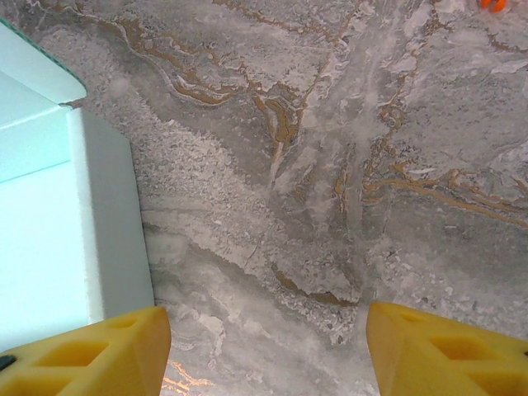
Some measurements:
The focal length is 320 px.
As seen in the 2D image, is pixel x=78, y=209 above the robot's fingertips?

yep

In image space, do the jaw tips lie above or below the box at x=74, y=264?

below

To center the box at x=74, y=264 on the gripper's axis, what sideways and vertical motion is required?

9.9 centimeters left, then 3.0 centimeters down

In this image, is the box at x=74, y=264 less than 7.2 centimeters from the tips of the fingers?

nope

